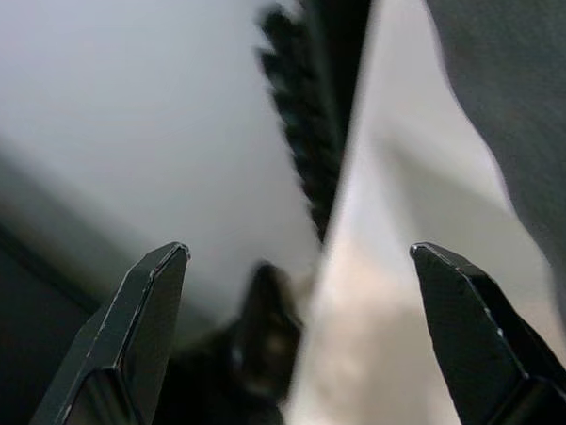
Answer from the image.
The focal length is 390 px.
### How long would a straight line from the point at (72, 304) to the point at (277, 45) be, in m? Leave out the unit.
0.395

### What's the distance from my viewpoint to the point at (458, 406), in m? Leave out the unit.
0.086

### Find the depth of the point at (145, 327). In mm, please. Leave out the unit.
76

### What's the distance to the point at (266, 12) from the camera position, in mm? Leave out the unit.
435

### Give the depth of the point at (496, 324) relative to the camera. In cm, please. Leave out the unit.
7.4

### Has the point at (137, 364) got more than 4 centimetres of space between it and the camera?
Yep.

